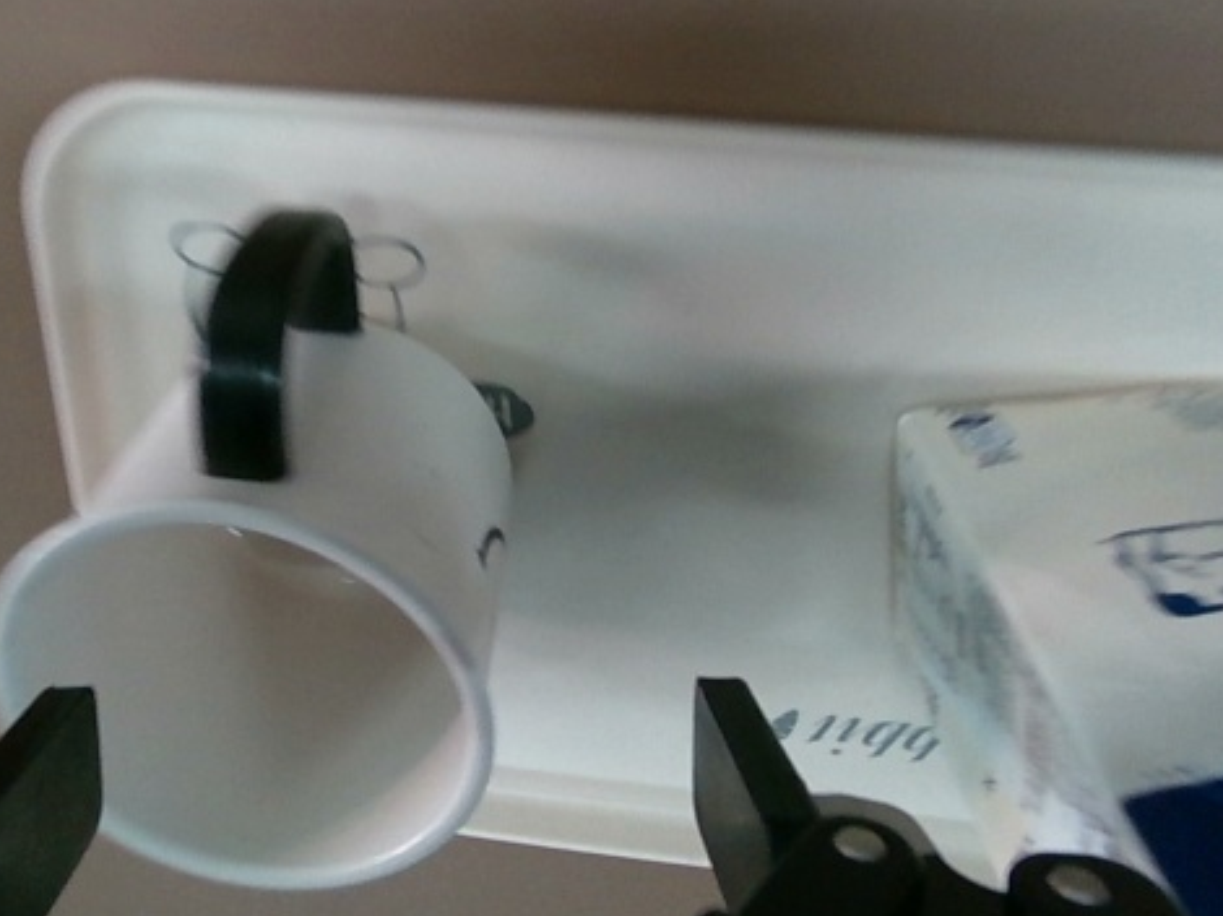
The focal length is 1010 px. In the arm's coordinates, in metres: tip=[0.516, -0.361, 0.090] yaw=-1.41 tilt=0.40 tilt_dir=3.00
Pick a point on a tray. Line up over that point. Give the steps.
Tray: at (716, 287)
Where the gripper would land: (468, 411)
Gap right in the picture ~ 0.057 m
Gap up in the picture ~ 0.032 m
Picture right, in the arm's axes = (cos(yaw), sin(yaw)) = (cos(-1.41), sin(-1.41)) = (0.160, -0.987)
Picture up, in the arm's axes = (-sin(yaw), cos(yaw)) = (0.987, 0.160)
Move = gap right * picture right + gap up * picture up = 0.057 * (0.160, -0.987) + 0.032 * (0.987, 0.160) = (0.041, -0.051) m
New position = tip + move = (0.516, -0.361) + (0.041, -0.051) = (0.557, -0.412) m
Length of the move = sqrt(0.041**2 + (-0.051)**2) = 0.065 m
Lined up already (within 0.02 m)? 0.065 >= 0.02, so no
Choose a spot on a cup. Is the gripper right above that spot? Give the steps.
Cup: at (274, 599)
Where the gripper would land: (468, 411)
Gap right in the picture ~ -0.050 m
Gap up in the picture ~ -0.050 m
Picture right, in the arm's axes = (cos(yaw), sin(yaw)) = (cos(-1.41), sin(-1.41)) = (0.160, -0.987)
Picture up, in the arm's axes = (-sin(yaw), cos(yaw)) = (0.987, 0.160)
Move = gap right * picture right + gap up * picture up = -0.050 * (0.160, -0.987) + (-0.050) * (0.987, 0.160) = (-0.057, 0.041) m
New position = tip + move = (0.516, -0.361) + (-0.057, 0.041) = (0.459, -0.320) m
Length of the move = sqrt((-0.057)**2 + 0.041**2) = 0.070 m
Lined up (within 0.02 m)? 0.070 >= 0.02, so no
